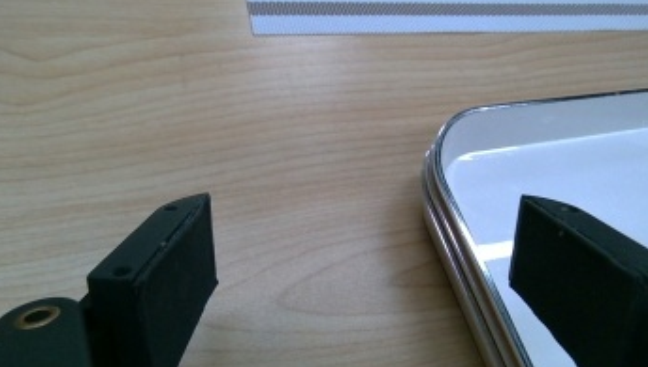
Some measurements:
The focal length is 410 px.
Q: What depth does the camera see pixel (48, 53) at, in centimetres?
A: 17.1 centimetres
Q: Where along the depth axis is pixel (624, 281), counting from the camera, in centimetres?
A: 6.6 centimetres
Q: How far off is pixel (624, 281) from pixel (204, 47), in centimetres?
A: 17.7 centimetres
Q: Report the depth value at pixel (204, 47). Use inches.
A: 7.3 inches
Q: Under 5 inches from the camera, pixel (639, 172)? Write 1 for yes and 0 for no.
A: 0
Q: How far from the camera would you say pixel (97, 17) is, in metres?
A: 0.187 metres
